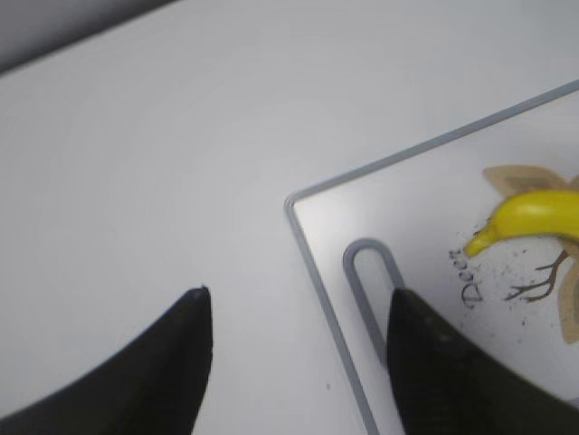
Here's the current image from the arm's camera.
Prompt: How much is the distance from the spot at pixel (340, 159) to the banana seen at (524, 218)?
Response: 146 millimetres

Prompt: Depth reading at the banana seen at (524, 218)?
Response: 317 millimetres

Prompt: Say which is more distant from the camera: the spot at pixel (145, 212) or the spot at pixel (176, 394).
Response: the spot at pixel (145, 212)

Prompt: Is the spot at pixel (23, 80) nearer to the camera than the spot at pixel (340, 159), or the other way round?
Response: the spot at pixel (340, 159)

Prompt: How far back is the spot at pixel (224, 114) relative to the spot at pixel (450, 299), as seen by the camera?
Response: 62 millimetres

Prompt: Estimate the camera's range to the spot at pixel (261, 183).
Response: 390 millimetres

